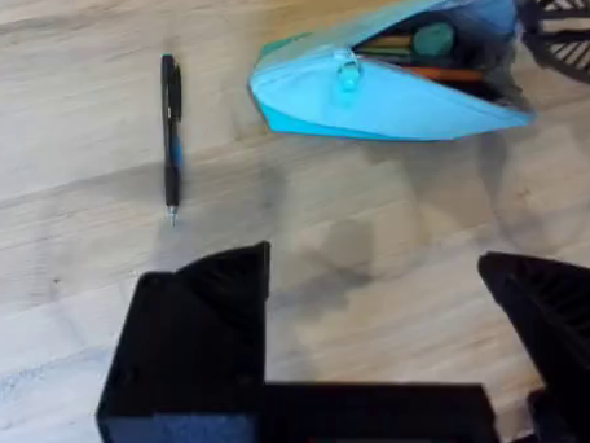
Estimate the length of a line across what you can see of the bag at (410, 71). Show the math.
Actual size ≈ 23.0 cm
Endpoints: (256, 101), (513, 52)
Size in the image = √((513 − 256)² + (101 − 52)²) = 262 px
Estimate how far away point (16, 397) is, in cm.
38.9
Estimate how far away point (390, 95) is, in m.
0.367
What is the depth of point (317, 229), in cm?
43.4
